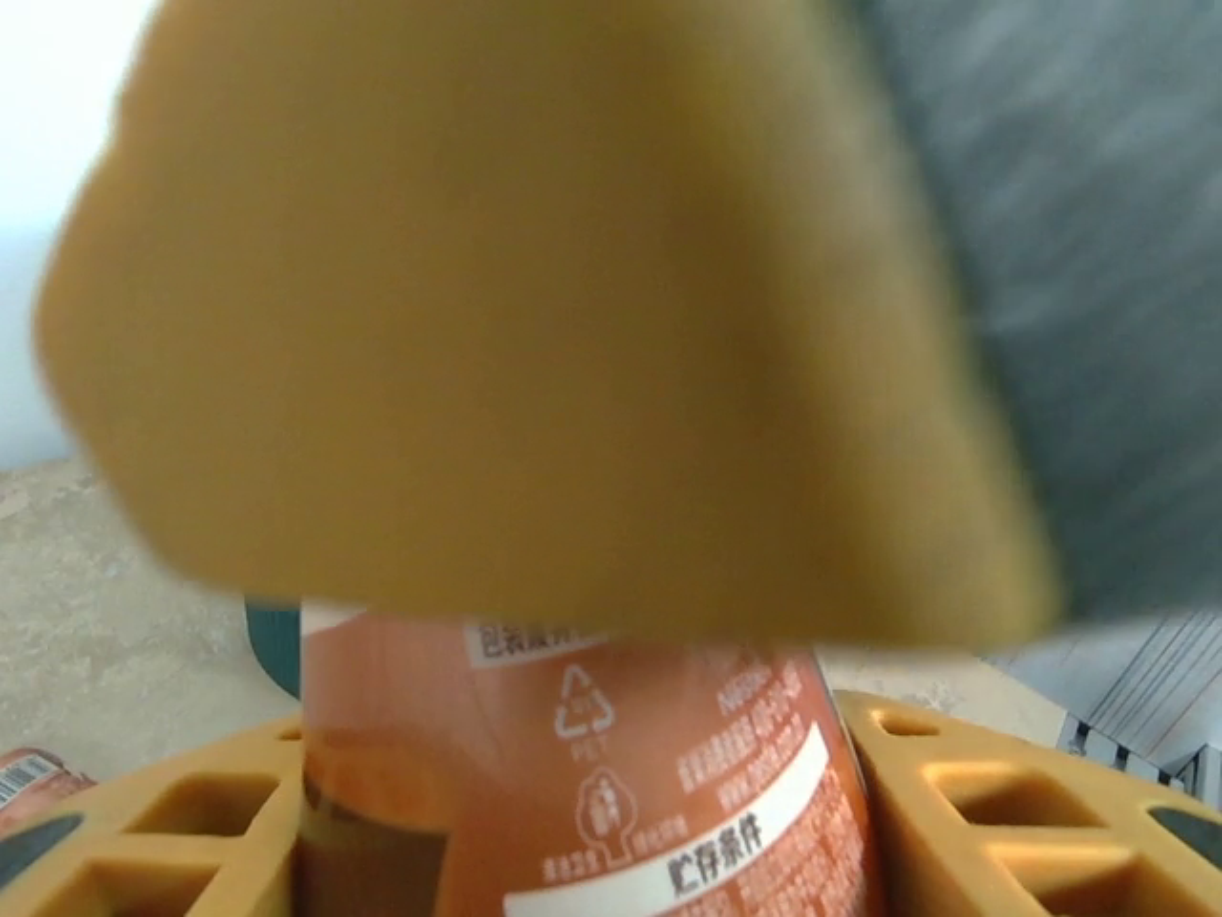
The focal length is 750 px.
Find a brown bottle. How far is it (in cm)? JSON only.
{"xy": [631, 746], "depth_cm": 5.3}
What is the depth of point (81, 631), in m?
0.455
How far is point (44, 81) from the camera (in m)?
0.498
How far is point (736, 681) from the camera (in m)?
0.058
